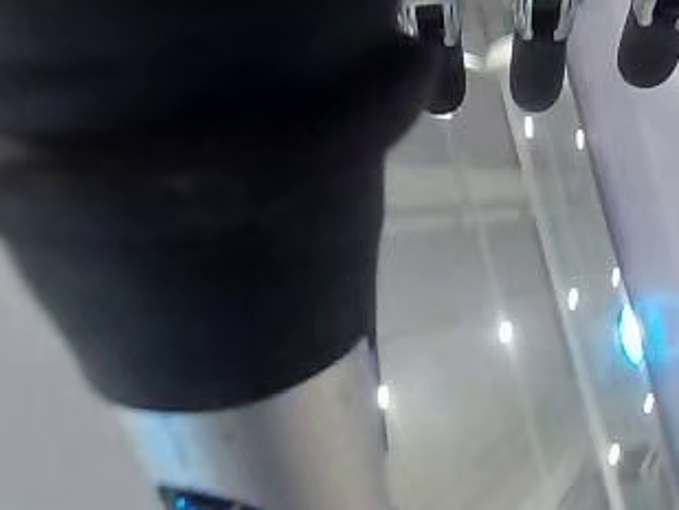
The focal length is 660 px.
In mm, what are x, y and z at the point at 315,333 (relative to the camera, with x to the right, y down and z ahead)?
(-2, 7, 59)

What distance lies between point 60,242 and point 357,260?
0.024m

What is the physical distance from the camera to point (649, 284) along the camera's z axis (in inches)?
18.17

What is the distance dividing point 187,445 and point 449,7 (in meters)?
0.104

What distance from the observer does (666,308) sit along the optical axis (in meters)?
0.457

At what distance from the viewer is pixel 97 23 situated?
47mm

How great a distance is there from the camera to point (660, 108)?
0.441 metres

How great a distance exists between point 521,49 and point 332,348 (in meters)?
0.126

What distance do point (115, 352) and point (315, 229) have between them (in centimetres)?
2.0

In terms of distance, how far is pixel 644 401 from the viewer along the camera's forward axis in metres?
0.478

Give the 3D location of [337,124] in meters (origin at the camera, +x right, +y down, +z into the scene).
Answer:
(0.000, -0.011, 0.055)

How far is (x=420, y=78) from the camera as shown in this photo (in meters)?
0.061

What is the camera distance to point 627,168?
1.507 feet

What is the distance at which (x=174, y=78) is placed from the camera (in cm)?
5.0

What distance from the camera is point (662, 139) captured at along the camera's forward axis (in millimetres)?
442

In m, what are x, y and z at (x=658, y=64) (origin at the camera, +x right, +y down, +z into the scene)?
(0.080, -0.048, 0.159)

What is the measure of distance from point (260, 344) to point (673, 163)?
45.7cm
